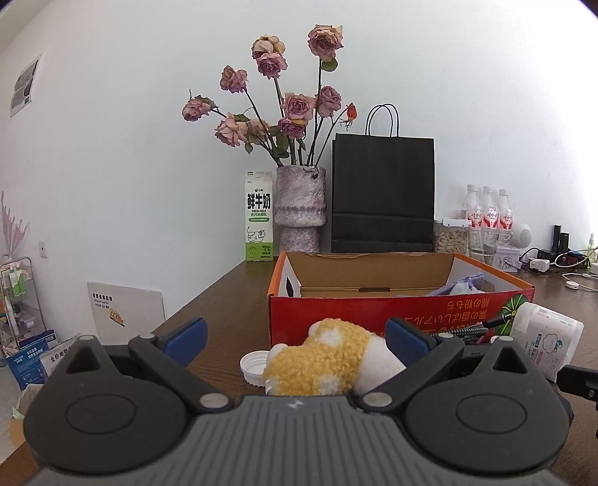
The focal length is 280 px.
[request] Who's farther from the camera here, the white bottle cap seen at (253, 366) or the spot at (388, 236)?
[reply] spot at (388, 236)
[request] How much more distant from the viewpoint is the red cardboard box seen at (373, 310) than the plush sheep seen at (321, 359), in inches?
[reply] 2.7
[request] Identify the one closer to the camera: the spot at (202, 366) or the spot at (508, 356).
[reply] spot at (508, 356)
